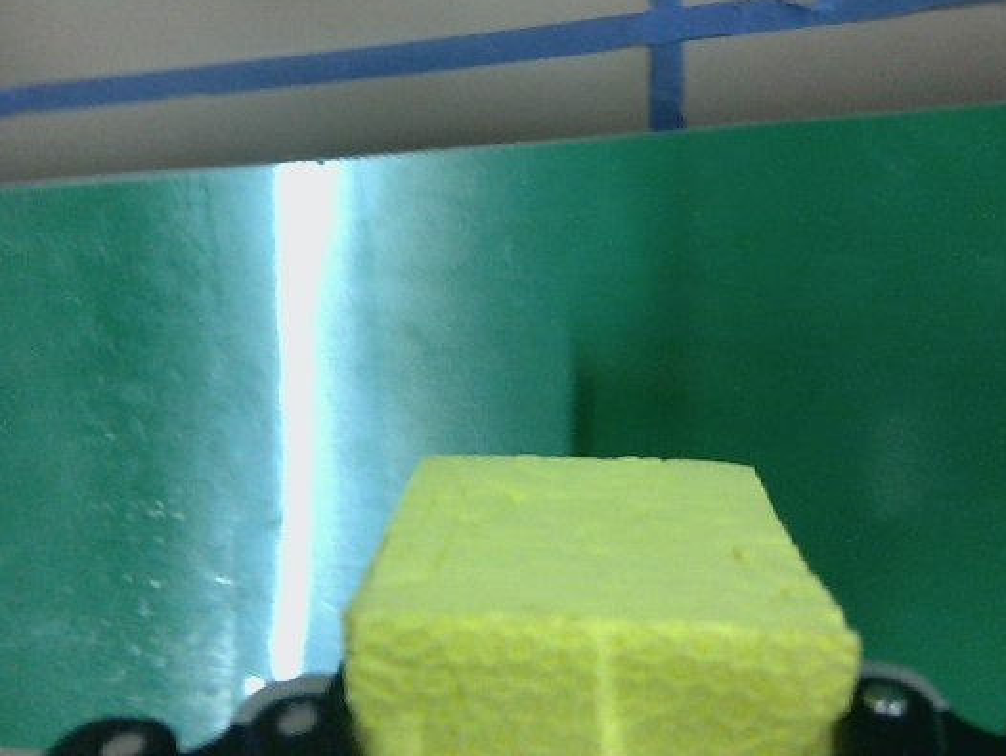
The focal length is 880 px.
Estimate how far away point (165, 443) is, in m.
0.216
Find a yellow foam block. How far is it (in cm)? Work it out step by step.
Pixel: (553, 607)
Edge pixels: (352, 605), (836, 605)
Apparent span = 836 - 352 = 484 px
True span: about 5.9 cm
Depth = focal length * true span / apparent span = 880 * 5.9 / 484 = 10.7 cm
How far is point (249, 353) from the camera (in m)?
0.210
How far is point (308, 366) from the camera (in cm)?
20.6
